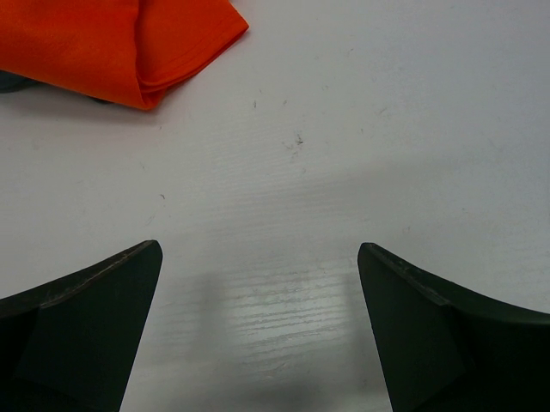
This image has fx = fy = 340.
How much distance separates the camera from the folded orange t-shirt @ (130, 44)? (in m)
About 0.209 metres.

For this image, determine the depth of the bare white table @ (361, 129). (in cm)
21.7 centimetres or so.

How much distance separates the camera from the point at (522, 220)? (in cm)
Close to 18.4 centimetres.

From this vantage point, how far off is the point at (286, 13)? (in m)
About 0.266 metres.

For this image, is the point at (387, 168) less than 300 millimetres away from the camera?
Yes.

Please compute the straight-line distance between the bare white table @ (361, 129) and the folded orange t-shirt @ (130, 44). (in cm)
Approximately 15.6 centimetres.

